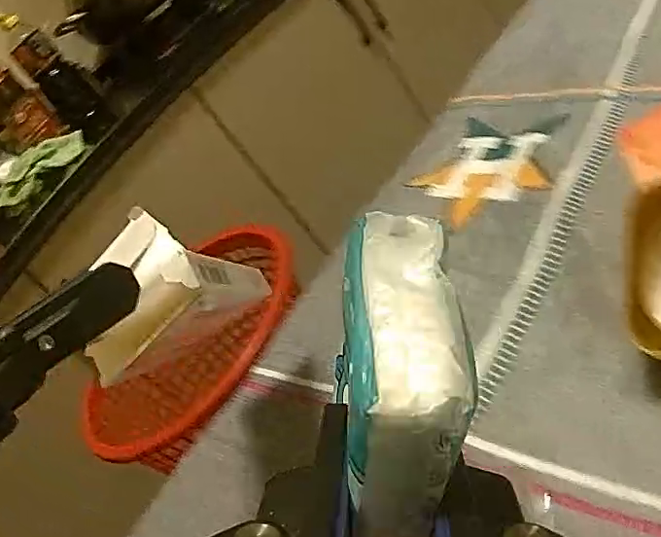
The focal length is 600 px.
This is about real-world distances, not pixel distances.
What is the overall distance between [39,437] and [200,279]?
802mm

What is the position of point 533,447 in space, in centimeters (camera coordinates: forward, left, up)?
(21.4, -7.8, -6.9)

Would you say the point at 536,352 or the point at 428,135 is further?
the point at 428,135

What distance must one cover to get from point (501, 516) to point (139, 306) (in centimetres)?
13.8

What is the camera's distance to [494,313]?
0.890 ft

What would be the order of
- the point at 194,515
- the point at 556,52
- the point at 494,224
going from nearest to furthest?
the point at 194,515
the point at 494,224
the point at 556,52

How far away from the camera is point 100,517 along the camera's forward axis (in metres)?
0.90

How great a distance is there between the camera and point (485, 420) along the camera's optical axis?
9.26 inches

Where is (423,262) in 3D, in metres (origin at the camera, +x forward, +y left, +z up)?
(0.098, -0.015, 0.001)

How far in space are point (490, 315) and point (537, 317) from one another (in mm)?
24

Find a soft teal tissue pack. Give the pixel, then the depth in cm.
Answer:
(409, 335), 8.5 cm

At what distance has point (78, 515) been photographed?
2.869 ft

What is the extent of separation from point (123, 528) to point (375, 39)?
105.3cm

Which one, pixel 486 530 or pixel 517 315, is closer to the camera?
pixel 486 530

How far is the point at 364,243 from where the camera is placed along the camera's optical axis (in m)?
0.10

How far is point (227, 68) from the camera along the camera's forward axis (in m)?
0.96

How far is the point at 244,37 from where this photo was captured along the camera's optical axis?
97.4 centimetres

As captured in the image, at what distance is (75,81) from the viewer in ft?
3.29
